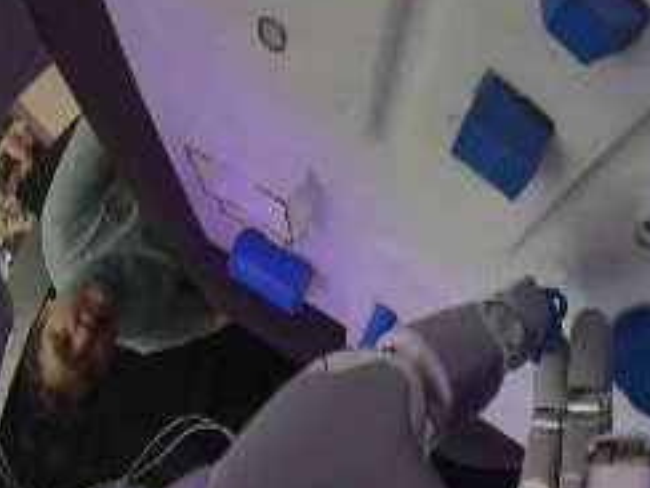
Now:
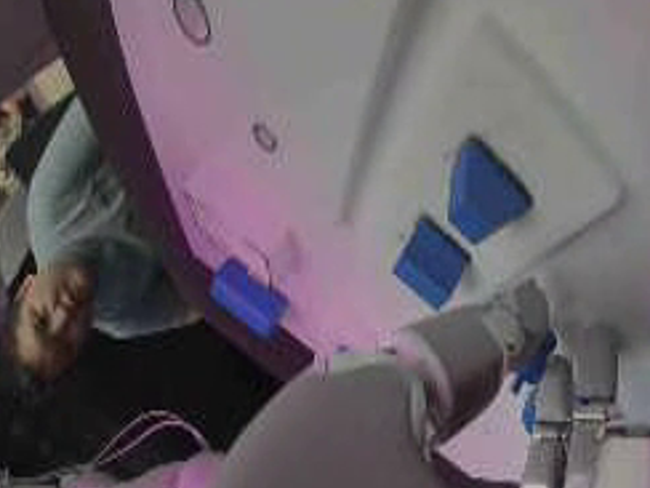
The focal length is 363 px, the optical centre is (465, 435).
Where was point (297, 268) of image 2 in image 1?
[320, 219]
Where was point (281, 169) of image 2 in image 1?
[293, 69]
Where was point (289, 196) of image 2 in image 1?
[305, 109]
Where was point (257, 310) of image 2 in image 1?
[278, 281]
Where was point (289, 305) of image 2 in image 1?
[313, 272]
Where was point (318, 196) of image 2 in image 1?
[342, 94]
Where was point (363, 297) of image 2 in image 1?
[402, 233]
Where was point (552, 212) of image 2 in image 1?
out of view
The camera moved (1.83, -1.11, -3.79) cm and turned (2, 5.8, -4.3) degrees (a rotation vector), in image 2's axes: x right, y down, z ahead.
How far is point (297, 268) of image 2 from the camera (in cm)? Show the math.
Match in image 1: (320, 219)
Lens distortion: too large to triangulate
Depth by eye ≈ 21.8 cm
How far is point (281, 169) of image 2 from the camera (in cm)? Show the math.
Match in image 1: (293, 69)
Lens distortion: too large to triangulate
Depth by eye ≈ 13.2 cm
